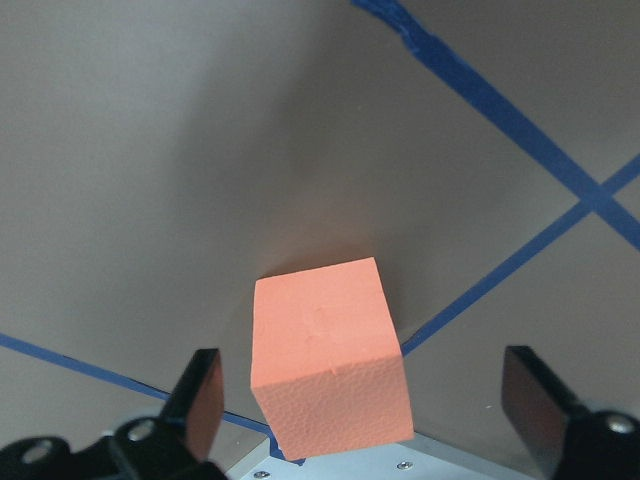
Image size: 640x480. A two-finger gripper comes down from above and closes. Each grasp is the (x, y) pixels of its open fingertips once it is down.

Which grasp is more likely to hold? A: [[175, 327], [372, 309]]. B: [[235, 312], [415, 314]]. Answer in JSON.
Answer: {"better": "B", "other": "finger_hits_object"}

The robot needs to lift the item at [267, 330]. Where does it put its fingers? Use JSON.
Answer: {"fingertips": [[248, 374], [422, 344]]}

